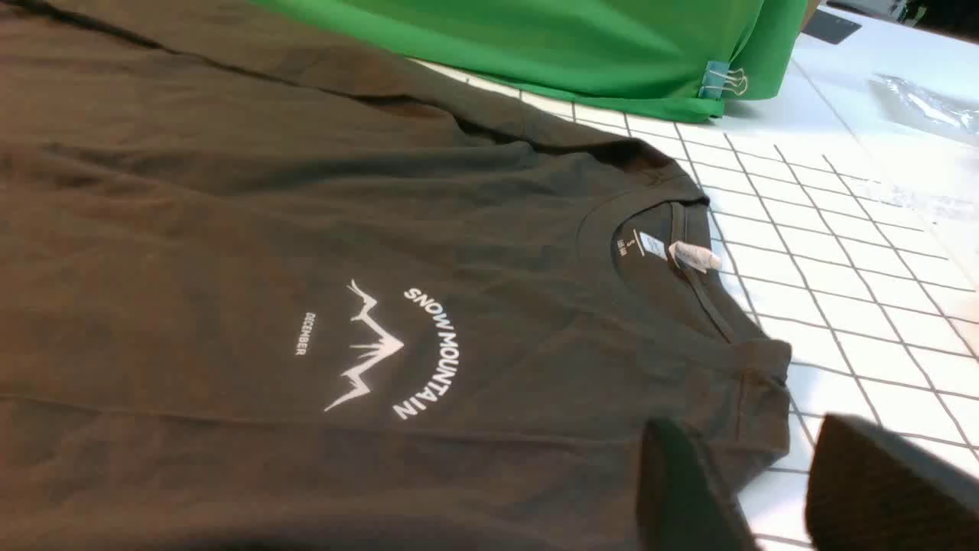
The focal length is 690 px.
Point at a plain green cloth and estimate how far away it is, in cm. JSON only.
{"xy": [535, 38], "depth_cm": 62.9}
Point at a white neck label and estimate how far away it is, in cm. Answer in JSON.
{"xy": [692, 256], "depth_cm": 44.0}
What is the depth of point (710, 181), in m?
0.546
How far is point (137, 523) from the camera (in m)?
0.238
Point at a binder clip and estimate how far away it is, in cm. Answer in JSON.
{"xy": [722, 76], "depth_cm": 63.6}
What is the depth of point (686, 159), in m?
0.570
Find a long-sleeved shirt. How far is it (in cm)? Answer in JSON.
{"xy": [230, 230], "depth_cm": 37.4}
